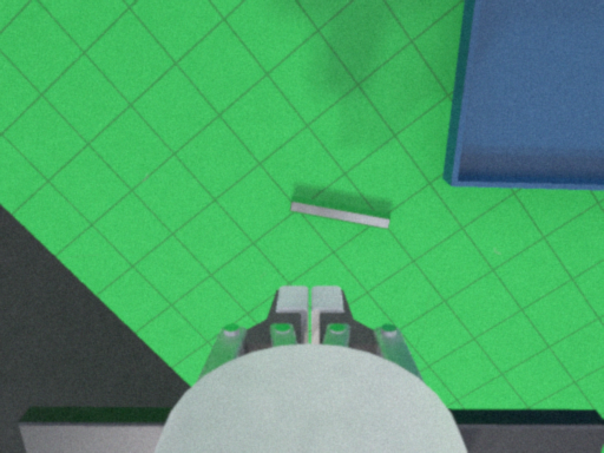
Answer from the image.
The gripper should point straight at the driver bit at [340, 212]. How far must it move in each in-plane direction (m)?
0.014 m right, 0.018 m up
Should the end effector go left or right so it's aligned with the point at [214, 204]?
left
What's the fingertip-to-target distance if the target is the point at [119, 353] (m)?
approx. 0.394 m
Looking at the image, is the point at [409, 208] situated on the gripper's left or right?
right
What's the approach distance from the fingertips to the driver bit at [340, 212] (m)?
approx. 0.061 m
